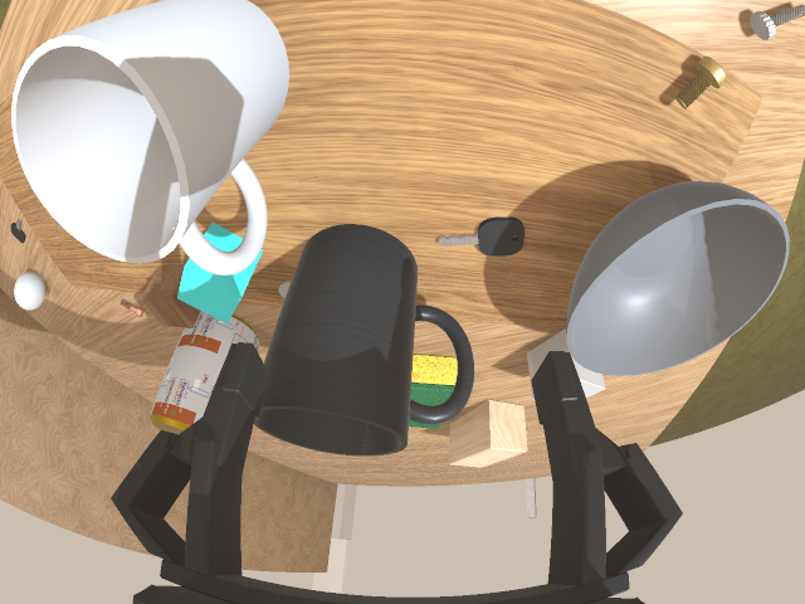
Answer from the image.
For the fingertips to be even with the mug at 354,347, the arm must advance 0.8 inches.
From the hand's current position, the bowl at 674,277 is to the right.
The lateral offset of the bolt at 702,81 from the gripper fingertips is 5.3 inches right.
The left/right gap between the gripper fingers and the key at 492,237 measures 1.9 inches right.
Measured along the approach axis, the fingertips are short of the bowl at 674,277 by 3.3 inches.
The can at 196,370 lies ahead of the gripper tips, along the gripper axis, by 2.0 inches.
